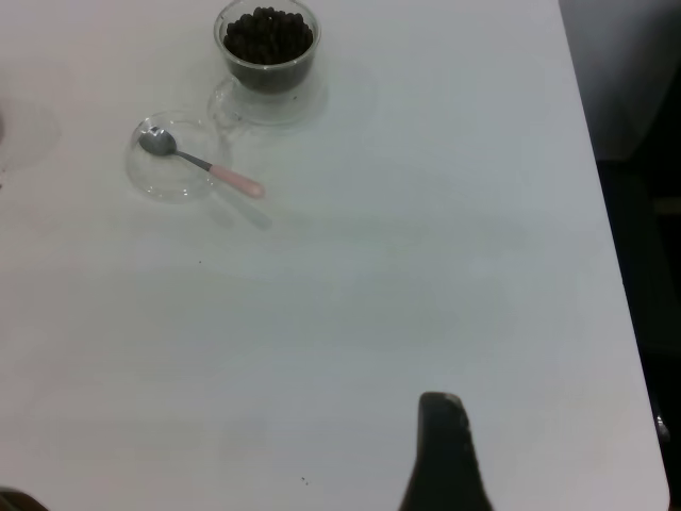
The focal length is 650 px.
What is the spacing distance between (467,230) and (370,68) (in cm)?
19.0

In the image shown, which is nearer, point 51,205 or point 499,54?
point 51,205

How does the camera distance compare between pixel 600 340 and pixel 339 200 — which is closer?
pixel 600 340

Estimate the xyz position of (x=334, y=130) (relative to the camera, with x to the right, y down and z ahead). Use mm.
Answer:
(0, -116, 572)

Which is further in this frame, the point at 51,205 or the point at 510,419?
the point at 51,205

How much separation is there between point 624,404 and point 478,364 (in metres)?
0.10

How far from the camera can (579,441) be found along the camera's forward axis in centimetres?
45.2

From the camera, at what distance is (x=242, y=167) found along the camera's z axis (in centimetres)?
54.9

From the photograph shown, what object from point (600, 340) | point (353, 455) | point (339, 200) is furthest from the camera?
point (339, 200)

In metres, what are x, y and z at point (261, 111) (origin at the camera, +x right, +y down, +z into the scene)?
(-0.066, -0.134, 0.579)

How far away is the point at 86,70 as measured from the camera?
0.59 meters

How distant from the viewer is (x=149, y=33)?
617 mm

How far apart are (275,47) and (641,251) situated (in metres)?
0.62

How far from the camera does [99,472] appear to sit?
0.43 metres

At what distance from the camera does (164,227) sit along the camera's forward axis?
1.701ft

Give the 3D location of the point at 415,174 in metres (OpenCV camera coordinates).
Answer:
(0.069, -0.075, 0.553)

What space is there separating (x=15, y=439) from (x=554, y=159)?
47.3 cm

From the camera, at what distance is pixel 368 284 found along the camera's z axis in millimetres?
502

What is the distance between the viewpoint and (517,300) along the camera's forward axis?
501 millimetres

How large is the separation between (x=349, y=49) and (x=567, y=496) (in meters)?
0.43

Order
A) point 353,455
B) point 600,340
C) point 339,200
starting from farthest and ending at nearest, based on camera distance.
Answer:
1. point 339,200
2. point 600,340
3. point 353,455

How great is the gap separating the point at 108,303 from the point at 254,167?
0.537ft

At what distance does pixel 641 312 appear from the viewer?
854 millimetres
